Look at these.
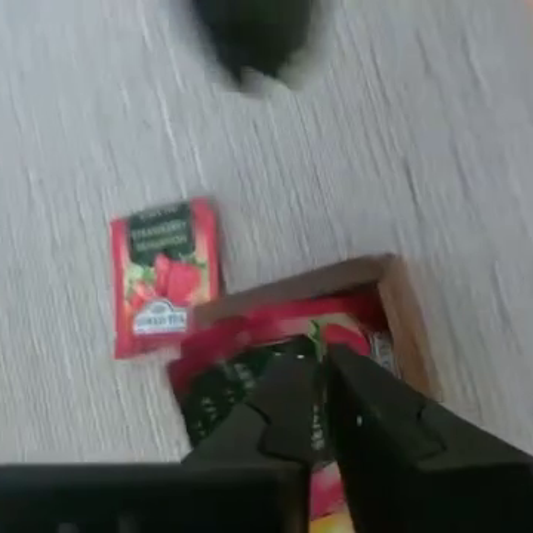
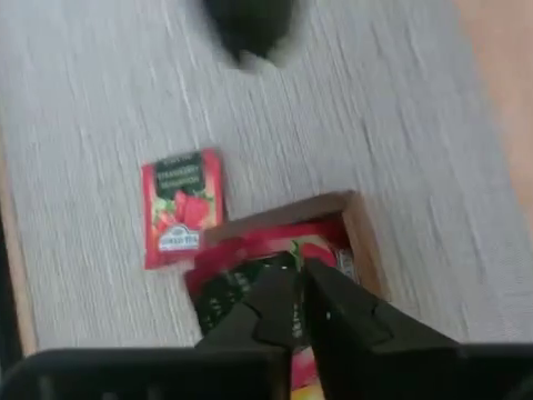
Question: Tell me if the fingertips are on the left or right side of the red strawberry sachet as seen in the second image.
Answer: right

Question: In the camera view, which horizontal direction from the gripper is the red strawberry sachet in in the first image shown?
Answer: left

